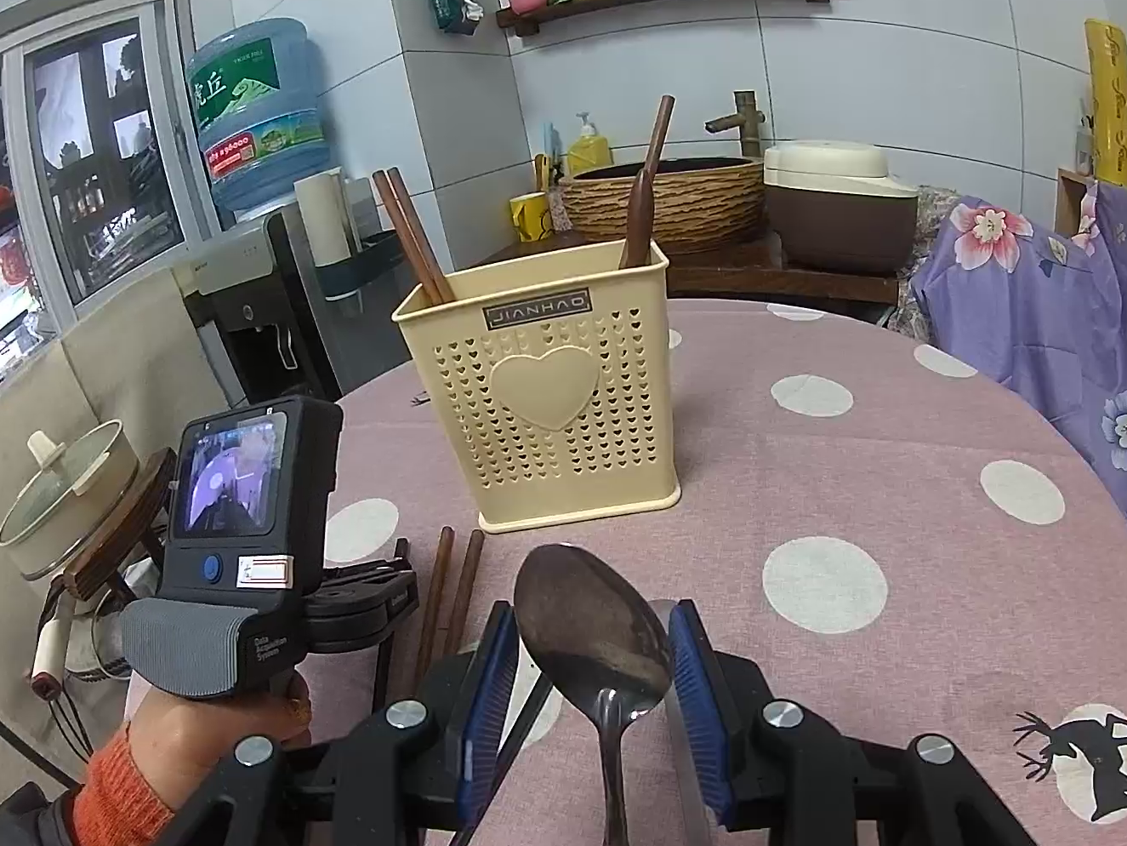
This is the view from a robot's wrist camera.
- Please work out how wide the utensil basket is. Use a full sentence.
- The width across the utensil basket works out to 13.0 cm.
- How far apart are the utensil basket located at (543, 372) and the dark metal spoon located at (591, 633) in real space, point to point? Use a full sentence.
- The direct distance between the utensil basket located at (543, 372) and the dark metal spoon located at (591, 633) works out to 18.0 cm.
